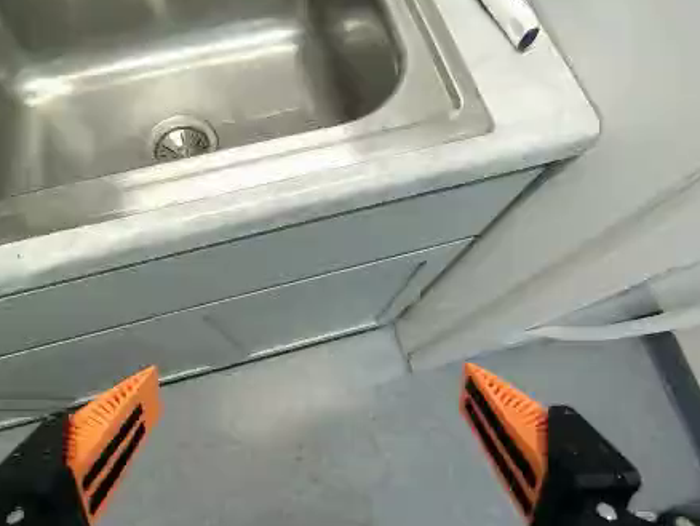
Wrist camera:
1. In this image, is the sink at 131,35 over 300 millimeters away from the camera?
yes
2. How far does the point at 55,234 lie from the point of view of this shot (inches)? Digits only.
11.2
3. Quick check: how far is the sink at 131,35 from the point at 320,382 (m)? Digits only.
0.897
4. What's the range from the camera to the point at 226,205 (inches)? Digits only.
12.1
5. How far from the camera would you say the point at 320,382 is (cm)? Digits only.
108.0
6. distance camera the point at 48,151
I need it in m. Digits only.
0.524
